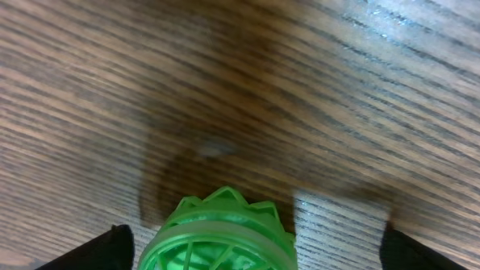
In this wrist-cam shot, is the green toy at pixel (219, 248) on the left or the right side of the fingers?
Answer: left
